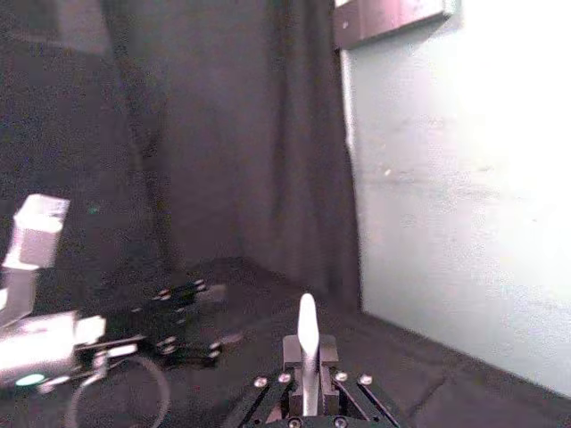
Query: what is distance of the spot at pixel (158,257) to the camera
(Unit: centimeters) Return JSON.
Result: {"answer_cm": 81.3}
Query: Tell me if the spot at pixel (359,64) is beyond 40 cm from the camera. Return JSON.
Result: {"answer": true}
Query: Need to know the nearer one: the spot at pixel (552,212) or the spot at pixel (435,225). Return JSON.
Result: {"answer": "spot at pixel (552,212)"}
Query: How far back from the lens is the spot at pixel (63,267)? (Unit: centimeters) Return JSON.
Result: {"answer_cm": 71.6}
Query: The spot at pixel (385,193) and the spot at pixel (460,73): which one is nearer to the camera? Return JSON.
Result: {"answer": "spot at pixel (460,73)"}
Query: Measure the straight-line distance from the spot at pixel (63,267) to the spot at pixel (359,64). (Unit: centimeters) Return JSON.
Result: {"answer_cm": 78.9}
